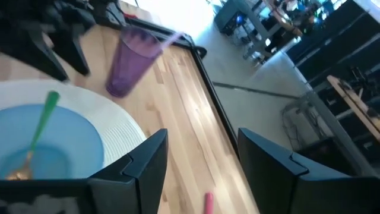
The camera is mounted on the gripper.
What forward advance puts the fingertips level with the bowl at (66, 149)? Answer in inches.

8in.

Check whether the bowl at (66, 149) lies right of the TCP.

No.

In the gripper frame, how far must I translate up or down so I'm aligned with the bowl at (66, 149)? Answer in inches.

Down 5in.

